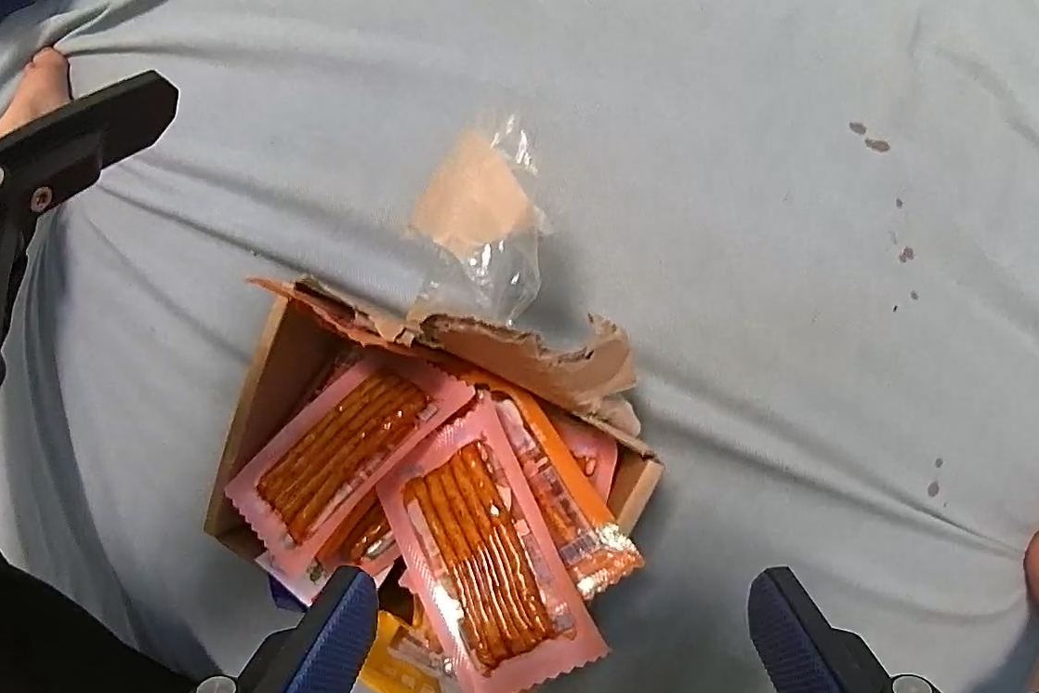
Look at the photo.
Input: Tap the orange snack pack at (509, 620) on its right side, camera view. Does the orange snack pack at (509, 620) end up closer or farther, relative to the pink snack pack at (313, 448)?
A. farther B. closer
Output: B.
Input: If the pink snack pack at (313, 448) were nudged slightly to the right from the camera's view, would the pink snack pack at (313, 448) and the orange snack pack at (509, 620) end up closer together or further apart?
A. closer together B. further apart
Output: A.
Input: If the photo were rotated 90 degrees clockwise, which would be further left: the pink snack pack at (313, 448) or the orange snack pack at (509, 620)?
A. the pink snack pack B. the orange snack pack
Output: B.
